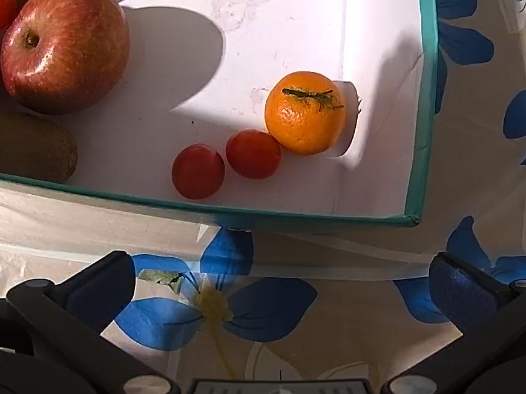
Operator: what is distance between the mandarin @ (305, 105) and the red apple @ (67, 42)
Options: 0.11 m | 0.48 m | 0.23 m
Robot: 0.11 m
Operator: What's the camera's distance to the red apple @ (67, 42)?
Options: 0.55 m | 0.97 m | 0.32 m | 0.18 m
Robot: 0.18 m
Operator: depth from camera for the mandarin @ (305, 105)
Options: 0.33 m | 0.21 m
Robot: 0.21 m
Operator: Planning a pinch grasp: is the mandarin @ (305, 105) narrower than the 0.08 m finger gap?
Options: No | Yes
Robot: Yes
